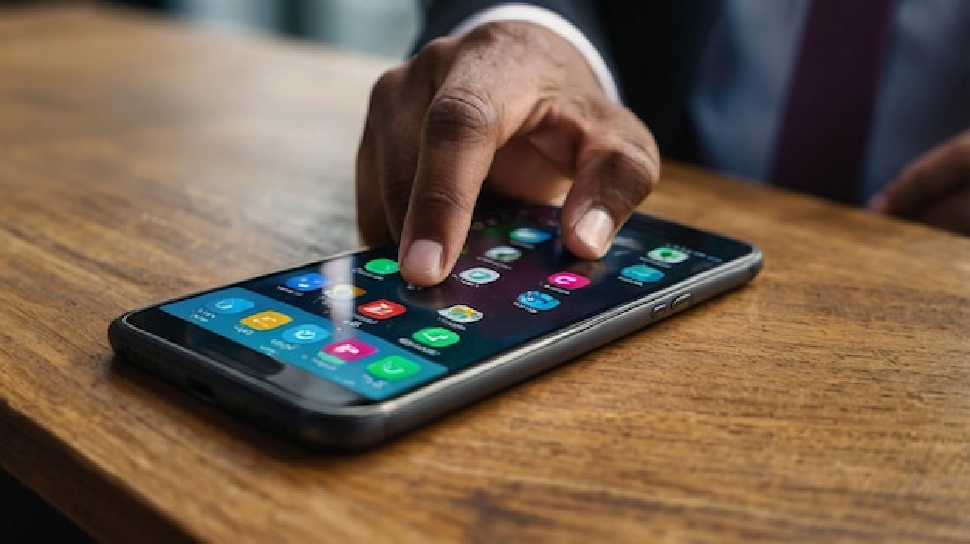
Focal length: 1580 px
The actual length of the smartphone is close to 14.0 centimetres.
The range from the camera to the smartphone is 33.6 centimetres.
